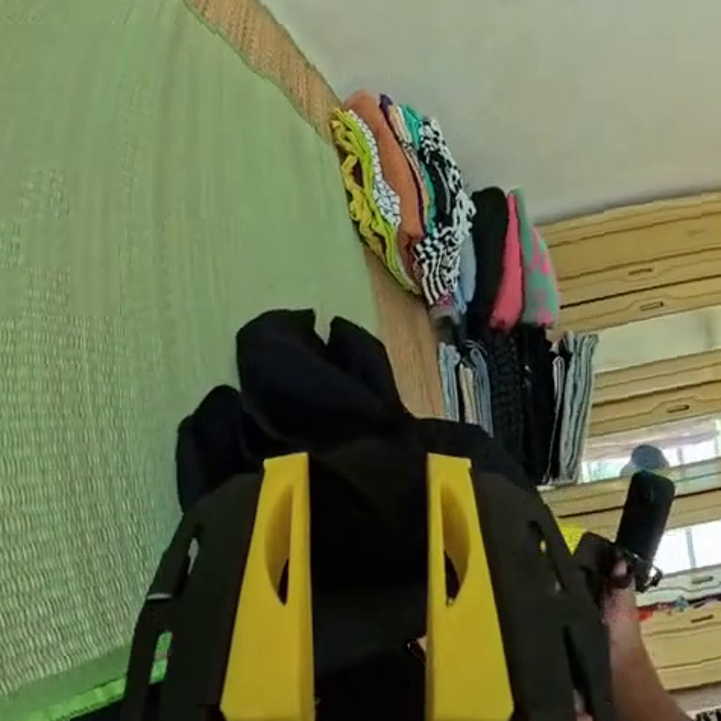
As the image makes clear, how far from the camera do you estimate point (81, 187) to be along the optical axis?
25.3 centimetres

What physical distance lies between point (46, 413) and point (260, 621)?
0.661ft

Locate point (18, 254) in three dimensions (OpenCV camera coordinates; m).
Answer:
(-0.192, -0.074, 0.202)

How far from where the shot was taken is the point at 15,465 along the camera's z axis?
0.561 ft

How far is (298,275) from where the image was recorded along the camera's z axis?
0.520 meters

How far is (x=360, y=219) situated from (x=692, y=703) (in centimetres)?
187.5

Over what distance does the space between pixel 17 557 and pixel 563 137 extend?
144.1 cm

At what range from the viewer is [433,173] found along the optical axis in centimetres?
77.4

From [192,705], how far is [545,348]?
43.83 inches

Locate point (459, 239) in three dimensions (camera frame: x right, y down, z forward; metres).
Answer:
(0.173, -0.223, 0.760)

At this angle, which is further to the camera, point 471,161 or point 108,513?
point 471,161

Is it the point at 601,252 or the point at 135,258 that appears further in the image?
the point at 601,252

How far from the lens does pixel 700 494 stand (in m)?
1.119

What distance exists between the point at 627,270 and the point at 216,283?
1472 mm

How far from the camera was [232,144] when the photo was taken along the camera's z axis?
1.499 feet

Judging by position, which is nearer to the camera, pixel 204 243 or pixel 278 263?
pixel 204 243

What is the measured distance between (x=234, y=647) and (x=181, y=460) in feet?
0.771

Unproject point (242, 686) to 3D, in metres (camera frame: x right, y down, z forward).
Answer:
(-0.020, 0.052, 0.054)

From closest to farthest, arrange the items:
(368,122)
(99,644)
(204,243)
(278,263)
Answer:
(99,644), (204,243), (278,263), (368,122)

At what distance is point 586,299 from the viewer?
4.575 ft

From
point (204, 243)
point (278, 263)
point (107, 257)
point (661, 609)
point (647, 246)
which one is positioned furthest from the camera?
point (647, 246)

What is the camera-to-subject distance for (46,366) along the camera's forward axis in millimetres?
204

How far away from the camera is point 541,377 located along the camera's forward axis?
100.9 centimetres
